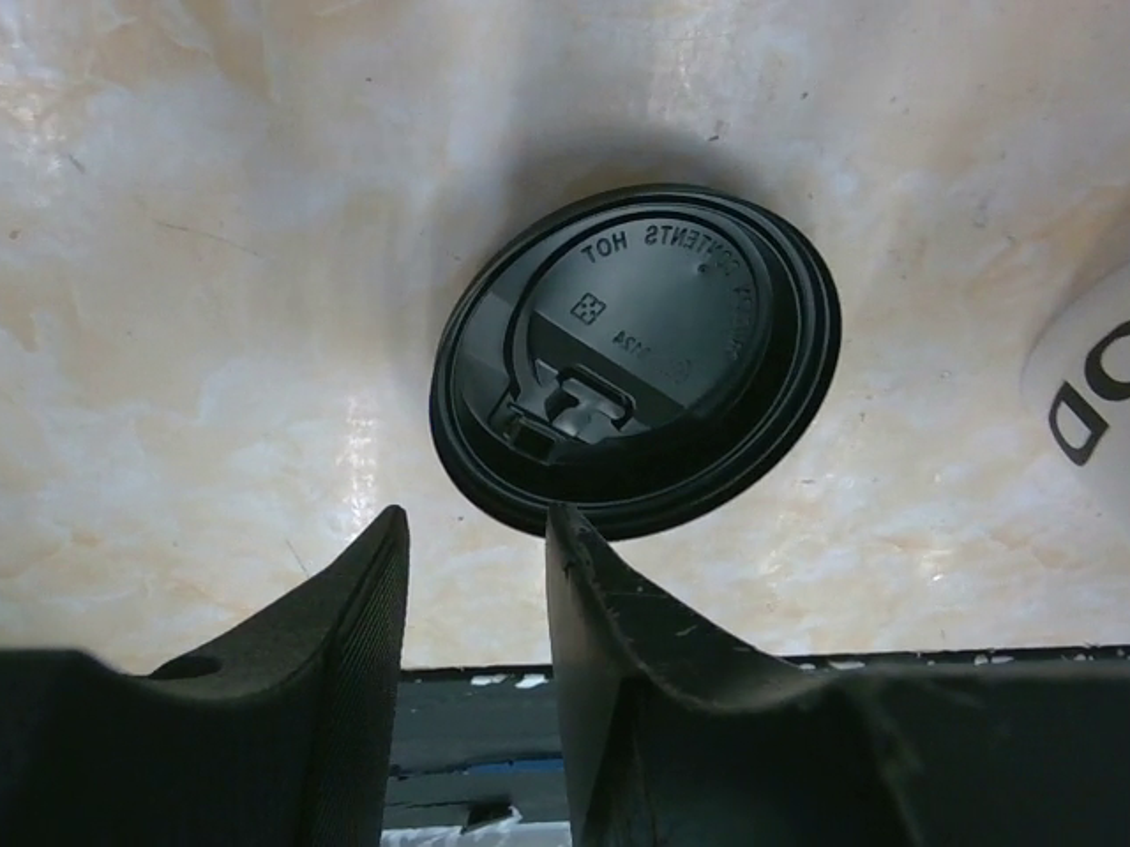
Input: the black lid, width
Output: 8.9 cm
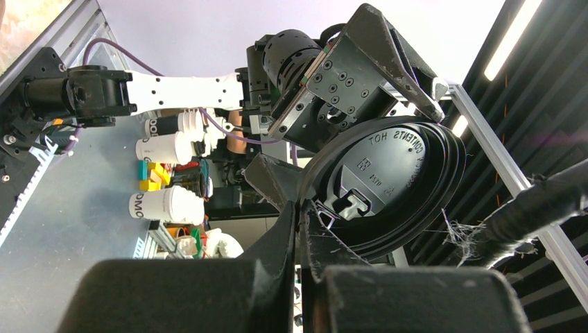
Input: the white paper cup at pixel (164, 148), width
Output: 7.2 cm
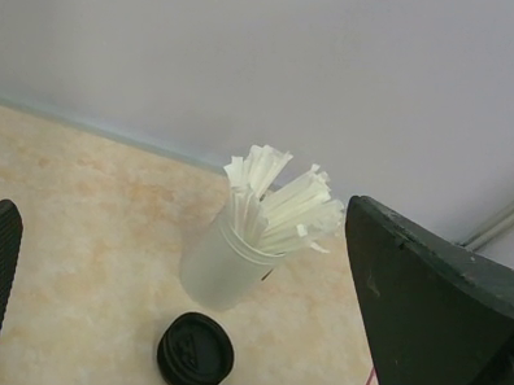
Input: the black plastic lid, width
Output: 9.7 cm
